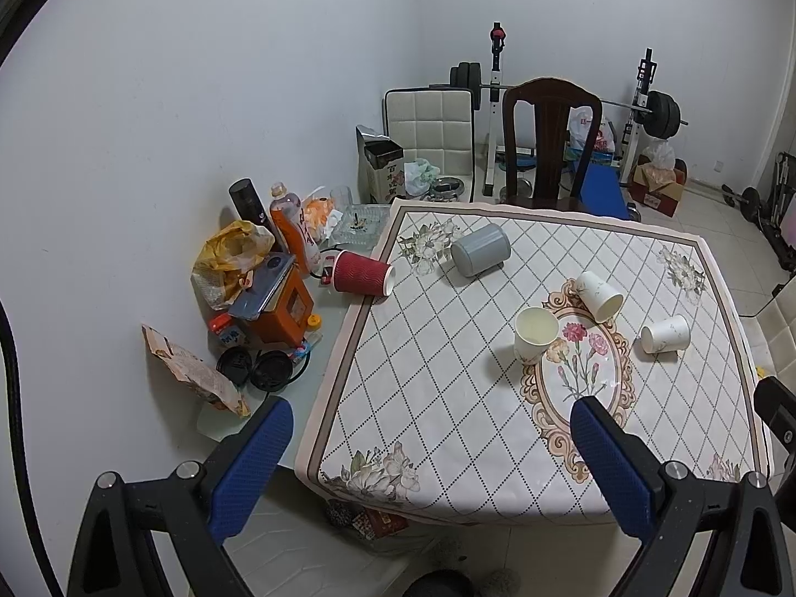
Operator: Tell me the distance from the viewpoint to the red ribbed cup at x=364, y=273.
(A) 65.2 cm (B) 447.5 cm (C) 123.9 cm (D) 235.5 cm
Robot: A
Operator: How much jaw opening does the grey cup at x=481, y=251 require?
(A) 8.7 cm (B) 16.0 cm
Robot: A
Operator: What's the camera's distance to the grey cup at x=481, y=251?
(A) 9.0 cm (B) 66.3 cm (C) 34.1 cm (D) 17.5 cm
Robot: B
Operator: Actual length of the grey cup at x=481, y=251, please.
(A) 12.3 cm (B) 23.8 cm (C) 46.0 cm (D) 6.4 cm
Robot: A
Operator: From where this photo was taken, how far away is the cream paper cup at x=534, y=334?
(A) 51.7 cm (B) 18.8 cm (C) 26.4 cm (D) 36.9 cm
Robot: A
